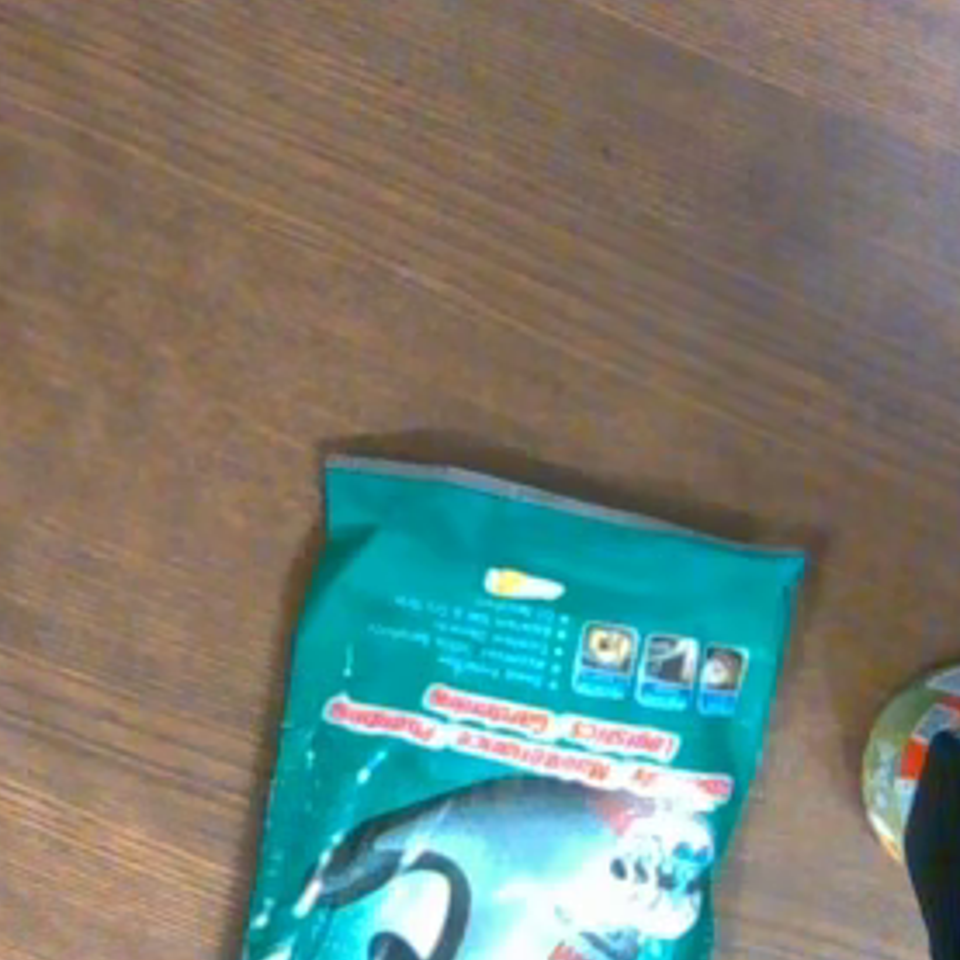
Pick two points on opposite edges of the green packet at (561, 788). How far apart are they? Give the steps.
Physical size: about 12.8 cm
Endpoints: (283, 736), (736, 822)
Size in the image = sqrt((736 - 283)^2 + (822 - 736)^2) = 461 px
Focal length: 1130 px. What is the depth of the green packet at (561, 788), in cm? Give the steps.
Distance = focal length * physical size / size in the image = 1130 * 12.8 / 461 = 31.4 cm
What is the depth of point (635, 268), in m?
0.35
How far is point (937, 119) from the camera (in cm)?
35.6
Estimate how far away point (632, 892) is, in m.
0.31
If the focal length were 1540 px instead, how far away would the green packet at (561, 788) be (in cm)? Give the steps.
Distance = focal length * physical size / size in the image = 1540 * 12.8 / 461 = 42.8 cm
